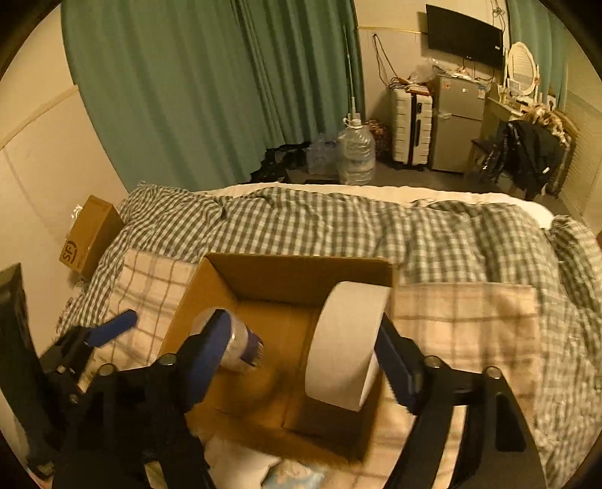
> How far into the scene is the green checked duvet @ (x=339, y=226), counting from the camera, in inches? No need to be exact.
about 15 in
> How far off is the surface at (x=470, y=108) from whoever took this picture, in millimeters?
about 1119 mm
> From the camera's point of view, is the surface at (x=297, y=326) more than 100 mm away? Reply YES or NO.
YES
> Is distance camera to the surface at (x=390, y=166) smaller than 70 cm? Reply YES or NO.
NO
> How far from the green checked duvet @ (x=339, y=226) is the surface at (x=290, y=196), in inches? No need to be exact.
about 5 in
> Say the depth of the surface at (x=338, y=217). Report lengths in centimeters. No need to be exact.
about 38 cm
